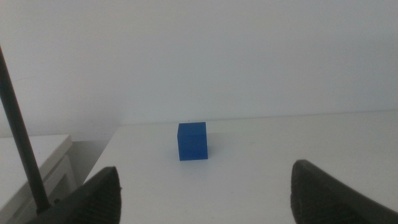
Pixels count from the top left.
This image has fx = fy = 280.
sideways move needed to align with the dark thin rod @ x=22, y=137, in centimetres? A rough figure will do. Return JSON. Positive means right. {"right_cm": -25}
The dark thin rod @ x=22, y=137: how far in front of the fingers, along the direction the hand points, in centimetres? A rough figure will do. Return JSON. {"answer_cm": 26}
Horizontal alignment with the blue cube @ x=192, y=140 requires moving which way, left or right? Return JSON. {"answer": "left"}
how far do I still have to push forward to be even with the blue cube @ x=192, y=140
[centimetres] A rough figure will do. Return JSON. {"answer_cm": 34}
